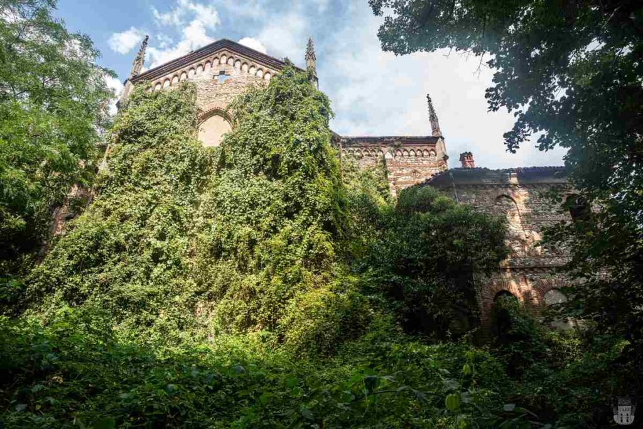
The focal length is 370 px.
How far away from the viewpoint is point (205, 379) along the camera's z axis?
4430 mm

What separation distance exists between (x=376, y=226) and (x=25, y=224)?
12363mm

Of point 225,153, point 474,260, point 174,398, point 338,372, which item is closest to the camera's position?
point 174,398

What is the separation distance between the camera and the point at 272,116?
14.4 m

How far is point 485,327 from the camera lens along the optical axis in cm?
1305

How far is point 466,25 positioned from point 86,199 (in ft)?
47.0

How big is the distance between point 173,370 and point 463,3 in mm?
8640

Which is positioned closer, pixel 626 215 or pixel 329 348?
pixel 626 215

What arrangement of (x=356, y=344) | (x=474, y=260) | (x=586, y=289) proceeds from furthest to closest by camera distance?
(x=474, y=260) → (x=356, y=344) → (x=586, y=289)

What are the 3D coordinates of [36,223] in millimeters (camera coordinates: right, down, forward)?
(-10525, 347, 13781)

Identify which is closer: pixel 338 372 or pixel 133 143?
pixel 338 372

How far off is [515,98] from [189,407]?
7.52 m

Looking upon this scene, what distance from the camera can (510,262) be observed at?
575 inches

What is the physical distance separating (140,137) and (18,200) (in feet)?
15.4

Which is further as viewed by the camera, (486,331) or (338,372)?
(486,331)

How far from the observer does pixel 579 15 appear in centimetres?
586

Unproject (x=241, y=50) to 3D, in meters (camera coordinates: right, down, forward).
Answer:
(-3.82, -7.83, 17.84)

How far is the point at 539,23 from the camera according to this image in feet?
20.5

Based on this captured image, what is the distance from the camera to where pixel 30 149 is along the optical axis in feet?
37.1

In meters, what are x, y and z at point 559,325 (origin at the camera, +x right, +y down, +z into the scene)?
(8.57, 3.99, 13.48)

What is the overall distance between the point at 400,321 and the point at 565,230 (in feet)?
18.6

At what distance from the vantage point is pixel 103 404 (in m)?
4.29

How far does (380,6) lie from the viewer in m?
8.84
